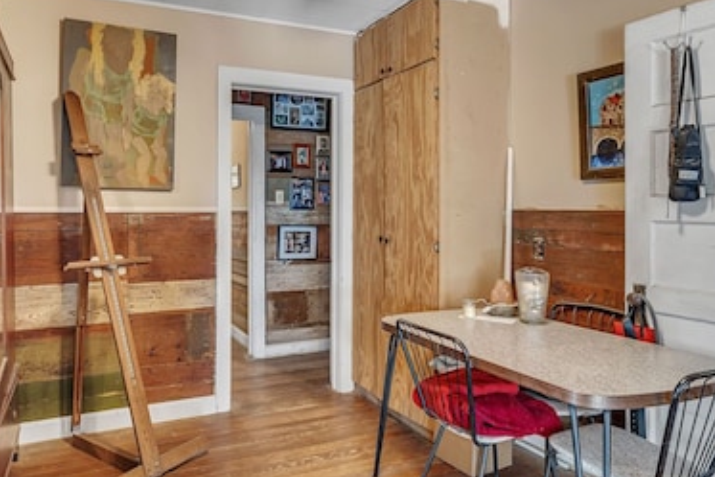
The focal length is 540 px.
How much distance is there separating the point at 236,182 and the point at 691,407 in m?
3.92

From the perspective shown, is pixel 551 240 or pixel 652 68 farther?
pixel 551 240

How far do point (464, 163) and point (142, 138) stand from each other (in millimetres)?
1865

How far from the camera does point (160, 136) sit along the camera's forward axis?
3.14 m

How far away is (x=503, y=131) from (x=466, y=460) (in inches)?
68.5

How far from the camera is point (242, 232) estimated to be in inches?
197

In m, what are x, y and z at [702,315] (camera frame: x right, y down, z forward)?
(1.30, 0.28, 2.23)

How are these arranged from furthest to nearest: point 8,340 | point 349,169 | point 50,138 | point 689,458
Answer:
point 349,169 > point 50,138 > point 8,340 > point 689,458

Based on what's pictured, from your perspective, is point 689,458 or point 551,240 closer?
point 689,458

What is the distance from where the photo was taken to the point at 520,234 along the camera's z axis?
10.2 feet

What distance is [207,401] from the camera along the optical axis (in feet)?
11.1

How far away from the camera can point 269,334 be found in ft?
15.7

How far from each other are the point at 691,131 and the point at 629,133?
0.30 metres

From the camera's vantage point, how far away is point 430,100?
2957mm

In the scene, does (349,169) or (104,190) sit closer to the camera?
(104,190)

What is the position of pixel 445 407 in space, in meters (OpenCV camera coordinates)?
(0.33, 0.66, 2.22)

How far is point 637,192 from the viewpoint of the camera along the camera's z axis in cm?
242

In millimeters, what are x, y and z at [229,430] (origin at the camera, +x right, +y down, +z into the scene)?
(-767, 1117, 3184)

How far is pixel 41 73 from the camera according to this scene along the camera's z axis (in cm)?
284

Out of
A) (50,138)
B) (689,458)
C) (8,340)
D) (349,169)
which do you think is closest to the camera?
(689,458)

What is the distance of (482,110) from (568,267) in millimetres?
941

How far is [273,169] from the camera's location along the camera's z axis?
184 inches

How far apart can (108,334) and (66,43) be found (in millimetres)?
1694
